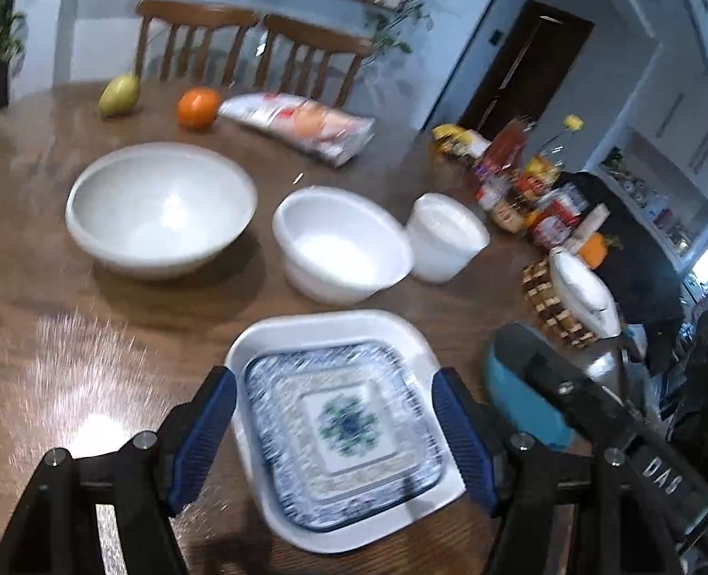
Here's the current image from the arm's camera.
<question>In this picture, how far from the camera is the spot at pixel [187, 177]? No need to be exact. Say it as you would aloud.</question>
<answer>two hundred fifty millimetres</answer>
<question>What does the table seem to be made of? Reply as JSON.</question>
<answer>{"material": "wood"}</answer>
<question>Give me the depth of the patterned plate at [346, 427]. No need to be exact. Say it as you would aloud.</question>
<answer>two hundred one millimetres</answer>
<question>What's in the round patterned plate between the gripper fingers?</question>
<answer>The patterned plate is square rather than round, and it's empty.</answer>
<question>Which is more close to camera, the spot at pixel [566, 150] or the spot at pixel [372, 343]?</question>
<answer>the spot at pixel [372, 343]</answer>
<question>Give the depth of the spot at pixel [190, 144] relative to the camera. No need to be exact. Say it as you would aloud.</question>
<answer>three hundred fifty-six millimetres</answer>
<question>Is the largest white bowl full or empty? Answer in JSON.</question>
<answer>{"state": "empty"}</answer>
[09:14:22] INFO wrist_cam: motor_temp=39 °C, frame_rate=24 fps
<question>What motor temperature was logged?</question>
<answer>39 °C</answer>
